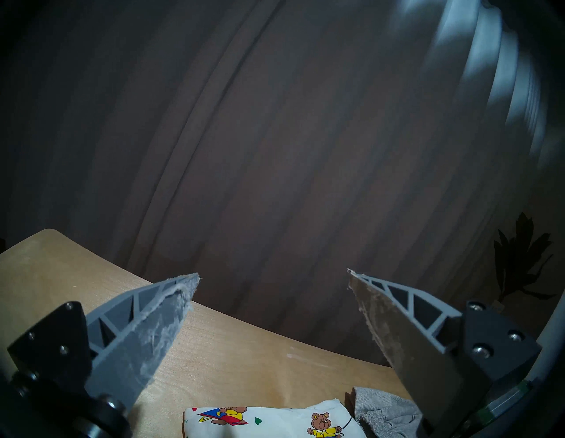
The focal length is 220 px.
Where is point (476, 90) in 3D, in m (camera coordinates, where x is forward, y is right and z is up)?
(0.812, 0.965, 0.619)

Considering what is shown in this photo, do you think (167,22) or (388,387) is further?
(167,22)

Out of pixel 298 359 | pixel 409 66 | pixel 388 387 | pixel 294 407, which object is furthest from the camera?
pixel 409 66

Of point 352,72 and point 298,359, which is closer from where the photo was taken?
point 298,359

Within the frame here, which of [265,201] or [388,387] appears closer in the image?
[388,387]

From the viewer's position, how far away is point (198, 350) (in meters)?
0.288

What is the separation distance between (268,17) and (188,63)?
325 millimetres

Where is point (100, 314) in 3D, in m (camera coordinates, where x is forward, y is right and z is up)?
(0.060, -0.058, -0.032)

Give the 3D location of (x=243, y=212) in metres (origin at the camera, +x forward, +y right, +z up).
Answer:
(0.835, -0.136, 0.022)

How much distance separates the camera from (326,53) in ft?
2.334

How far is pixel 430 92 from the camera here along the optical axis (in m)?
0.789

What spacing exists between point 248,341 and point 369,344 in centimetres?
109.7

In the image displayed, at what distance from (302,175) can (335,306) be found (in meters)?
0.655

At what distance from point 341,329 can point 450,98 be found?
122.8 centimetres

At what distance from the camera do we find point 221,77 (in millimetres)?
693

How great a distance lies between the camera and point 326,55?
0.713 m

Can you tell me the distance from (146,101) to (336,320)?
1.244m

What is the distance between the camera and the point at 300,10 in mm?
658

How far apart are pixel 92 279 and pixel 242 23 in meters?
0.868

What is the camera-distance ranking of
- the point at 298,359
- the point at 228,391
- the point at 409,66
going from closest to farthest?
1. the point at 228,391
2. the point at 298,359
3. the point at 409,66

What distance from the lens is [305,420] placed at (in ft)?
0.728

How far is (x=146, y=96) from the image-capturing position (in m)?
0.669

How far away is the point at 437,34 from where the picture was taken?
72.5cm
